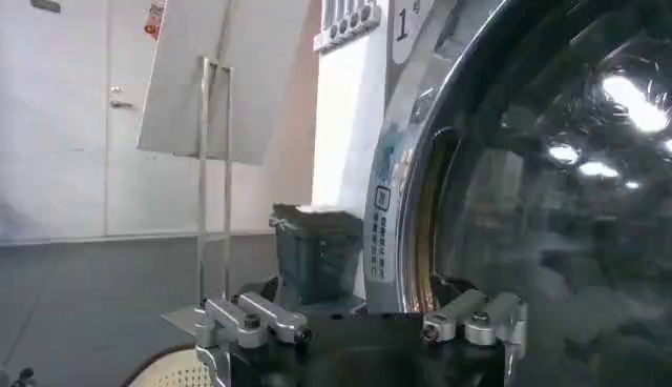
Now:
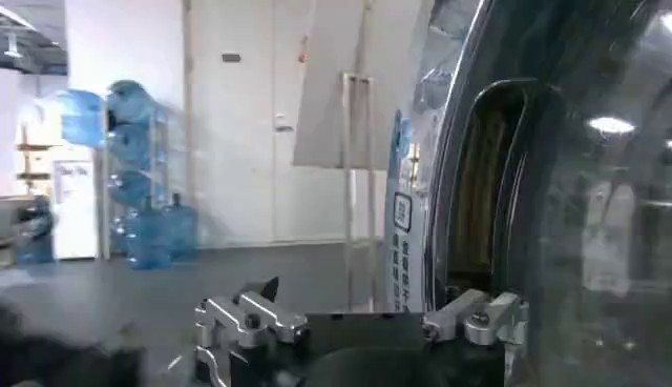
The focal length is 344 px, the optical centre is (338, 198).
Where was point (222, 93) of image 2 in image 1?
[30, 48]
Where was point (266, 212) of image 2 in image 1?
[95, 202]
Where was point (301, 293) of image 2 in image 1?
[143, 292]
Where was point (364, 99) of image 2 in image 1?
[225, 88]
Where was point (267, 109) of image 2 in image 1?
[100, 80]
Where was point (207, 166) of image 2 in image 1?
[4, 140]
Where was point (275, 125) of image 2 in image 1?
[110, 100]
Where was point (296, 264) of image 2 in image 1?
[135, 260]
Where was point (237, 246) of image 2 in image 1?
[52, 242]
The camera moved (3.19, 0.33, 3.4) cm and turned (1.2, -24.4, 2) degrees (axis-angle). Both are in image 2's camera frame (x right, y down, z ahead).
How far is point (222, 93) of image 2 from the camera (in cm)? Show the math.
Match in image 1: (30, 48)
Lens distortion: small
Corrected for the turn = (30, 48) rotated by (-1.2, 24.4, -2) degrees = (228, 95)
Disparity in x = 228 - 222 = 6 px, too small to triangulate
Depth by eye ≈ 310.3 cm
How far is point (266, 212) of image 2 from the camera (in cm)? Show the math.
Match in image 1: (95, 202)
Lens distortion: small
Corrected for the turn = (95, 202) rotated by (-1.2, 24.4, -2) degrees = (272, 213)
Disparity in x = 272 - 266 = 6 px, too small to triangulate
Depth by eye ≈ 320.3 cm
